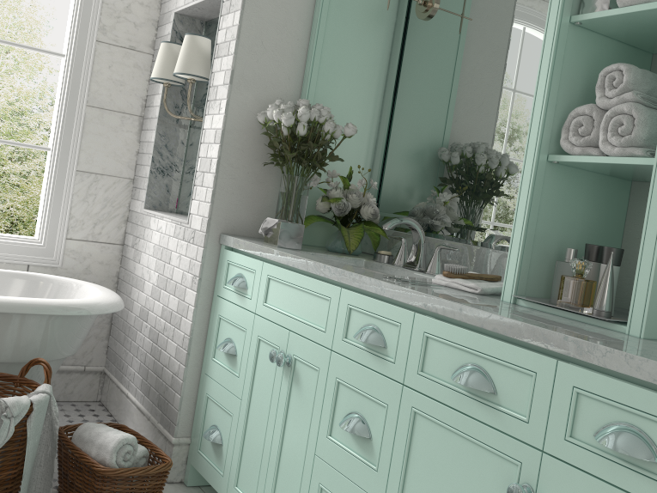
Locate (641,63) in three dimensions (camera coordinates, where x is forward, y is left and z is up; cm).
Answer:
(241, -100, 59)

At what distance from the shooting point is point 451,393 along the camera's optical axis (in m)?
2.02

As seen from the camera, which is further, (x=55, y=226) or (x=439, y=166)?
(x=55, y=226)

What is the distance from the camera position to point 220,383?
3.26 m

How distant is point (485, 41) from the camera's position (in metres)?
3.12

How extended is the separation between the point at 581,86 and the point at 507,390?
995mm

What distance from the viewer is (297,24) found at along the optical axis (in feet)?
11.4

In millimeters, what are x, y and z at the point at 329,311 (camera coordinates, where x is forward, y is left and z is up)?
(2577, -3, -218)

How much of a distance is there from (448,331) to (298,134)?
1390 millimetres

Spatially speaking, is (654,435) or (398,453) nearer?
(654,435)

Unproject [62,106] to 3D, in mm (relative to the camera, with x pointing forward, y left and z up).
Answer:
(4154, 1460, 766)

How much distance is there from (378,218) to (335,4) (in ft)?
3.36

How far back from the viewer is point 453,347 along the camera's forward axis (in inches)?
80.1

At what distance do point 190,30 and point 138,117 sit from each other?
23.3 inches

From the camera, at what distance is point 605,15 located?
6.93 ft

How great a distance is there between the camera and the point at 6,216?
29.0 ft

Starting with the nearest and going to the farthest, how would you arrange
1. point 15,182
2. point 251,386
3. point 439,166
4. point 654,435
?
point 654,435, point 251,386, point 439,166, point 15,182

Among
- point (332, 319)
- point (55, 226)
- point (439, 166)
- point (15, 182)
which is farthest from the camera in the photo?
point (15, 182)

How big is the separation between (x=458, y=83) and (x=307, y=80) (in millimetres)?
706

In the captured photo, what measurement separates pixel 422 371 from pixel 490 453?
33 cm

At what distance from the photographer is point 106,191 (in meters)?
4.34

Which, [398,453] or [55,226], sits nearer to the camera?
[398,453]

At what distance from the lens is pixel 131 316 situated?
4.15 m
